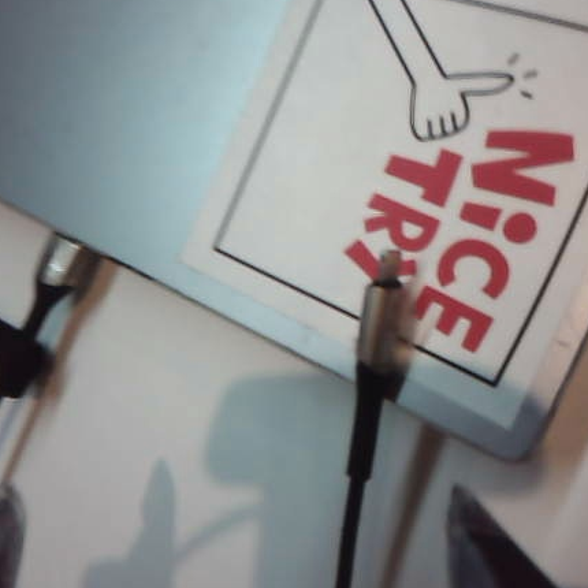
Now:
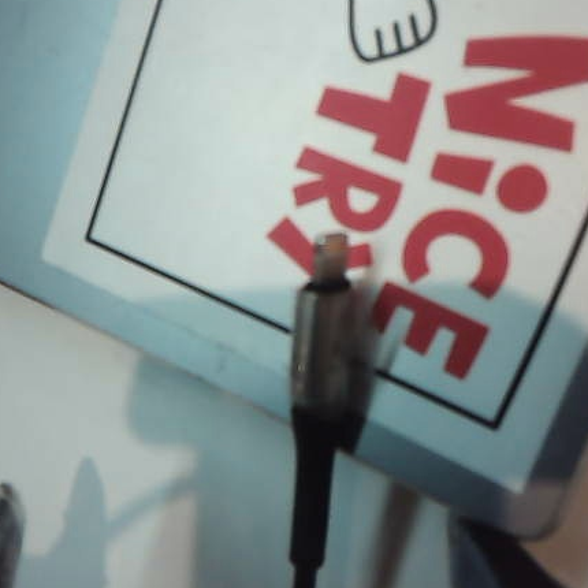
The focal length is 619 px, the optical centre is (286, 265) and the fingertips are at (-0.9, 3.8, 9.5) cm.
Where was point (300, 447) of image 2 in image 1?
[360, 392]
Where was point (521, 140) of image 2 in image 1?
[520, 196]
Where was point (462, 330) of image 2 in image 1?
[475, 319]
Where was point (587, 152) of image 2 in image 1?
[563, 206]
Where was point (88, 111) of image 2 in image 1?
[222, 162]
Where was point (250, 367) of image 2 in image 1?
[327, 341]
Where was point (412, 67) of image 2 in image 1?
[451, 146]
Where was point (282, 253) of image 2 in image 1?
[354, 264]
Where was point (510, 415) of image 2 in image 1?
[505, 377]
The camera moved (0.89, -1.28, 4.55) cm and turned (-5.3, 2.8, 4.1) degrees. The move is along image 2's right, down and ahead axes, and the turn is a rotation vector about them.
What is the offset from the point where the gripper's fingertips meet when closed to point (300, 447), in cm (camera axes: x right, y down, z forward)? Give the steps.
Match in image 1: (360, 392)
Lens distortion: small
Corrected for the turn = (360, 392) rotated by (5.3, -2.8, -4.1) degrees = (335, 328)
Parallax in y = 328 - 447 = -119 px
Pixels from centre = 328 - 265 = 63 px
Depth = (focal length * move down - pixels from centre * move ahead) / parallax = (619 * (-1.28) - 63 * 4.55) / (-119) = (-792.32 - 286.65) / (-119) = -1078.97 / (-119) = 9.1 cm
Right of the camera = (x - centre x) * depth / focal length = (300 - 286) * 9.1 / 619 = 0.2 cm
Down from the camera = (y - centre y) * depth / focal length = (447 - 265) * 9.1 / 619 = 2.7 cm
From the fingertips = (right, down, depth) - fingertips = (0.2, 2.7, 9.1) - (-0.9, 3.8, 9.5) = (1.1, -1.1, -0.4) cm
Between the fingers? maybe
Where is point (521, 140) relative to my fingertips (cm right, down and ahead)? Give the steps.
Match in image 1: (520, 196)
Lens distortion: small
Corrected for the turn = (520, 196) rotated by (5.3, -2.8, -4.1) degrees = (482, 123)
Parallax in x = 482 - 521 = -39 px
Pixels from centre = 482 - 286 = 196 px
Depth = (focal length * move right - pixels from centre * move ahead) / parallax = (619 * 0.89 - 196 * 4.55) / (-39) = (550.91 - 891.8) / (-39) = -340.89 / (-39) = 8.7 cm
Right of the camera = (x - centre x) * depth / focal length = (521 - 286) * 8.7 / 619 = 3.3 cm
Down from the camera = (y - centre y) * depth / focal length = (140 - 265) * 8.7 / 619 = -1.8 cm
From the fingertips = (right, down, depth) - fingertips = (3.3, -1.8, 8.7) - (-0.9, 3.8, 9.5) = (4.2, -5.6, -0.8) cm
Between the fingers? no
